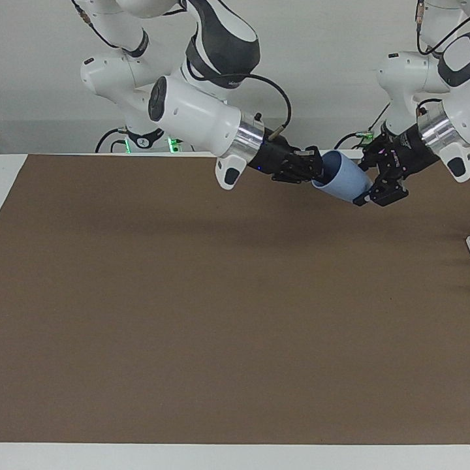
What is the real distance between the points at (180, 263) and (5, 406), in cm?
46.2
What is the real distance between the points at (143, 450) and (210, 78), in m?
0.69
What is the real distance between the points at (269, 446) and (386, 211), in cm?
67.0
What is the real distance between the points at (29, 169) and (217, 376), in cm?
85.2
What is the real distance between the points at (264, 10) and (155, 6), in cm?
90.7
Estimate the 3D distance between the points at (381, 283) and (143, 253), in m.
0.60
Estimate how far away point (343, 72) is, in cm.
170.7
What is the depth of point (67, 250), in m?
1.03
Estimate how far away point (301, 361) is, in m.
0.88
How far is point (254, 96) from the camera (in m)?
1.78
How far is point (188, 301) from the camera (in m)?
0.95
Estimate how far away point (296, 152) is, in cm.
70.5
